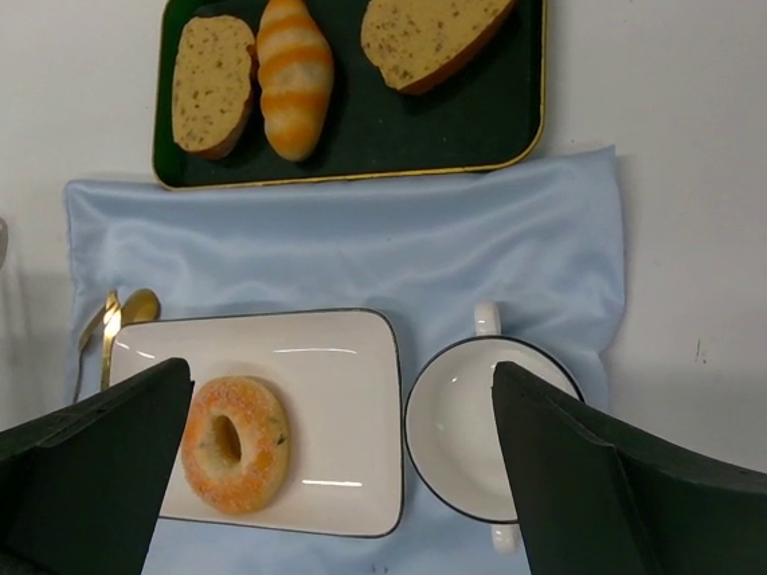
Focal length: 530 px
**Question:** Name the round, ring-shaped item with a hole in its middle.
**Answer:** It looks like a bagel or a ring-shaped bread.

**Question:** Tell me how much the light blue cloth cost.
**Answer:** I can't tell from the photo how much the cloth cost.

**Question:** Would you say the dark tray seen at (484, 120) is left or right of the gripper?
**Answer:** right

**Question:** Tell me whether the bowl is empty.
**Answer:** Yes, the bowl is empty.

**Question:** What's the approach distance from the fingertips to the dark tray seen at (484, 120) in mm? No need to be exact. Spell it out.
**Answer:** two hundred forty-nine millimetres

